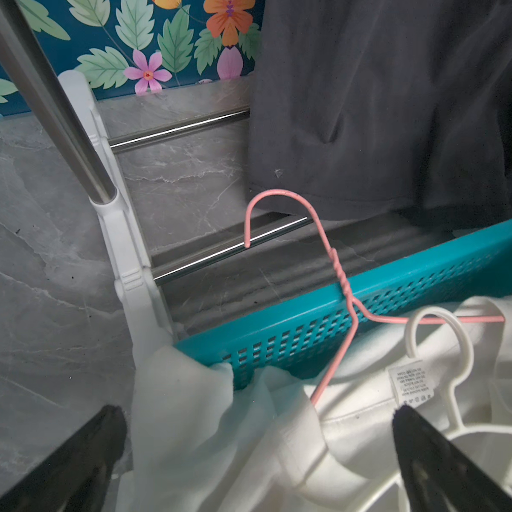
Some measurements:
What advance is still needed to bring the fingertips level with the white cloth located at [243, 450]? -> 2.9 centimetres.
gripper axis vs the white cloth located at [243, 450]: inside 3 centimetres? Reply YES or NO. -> NO.
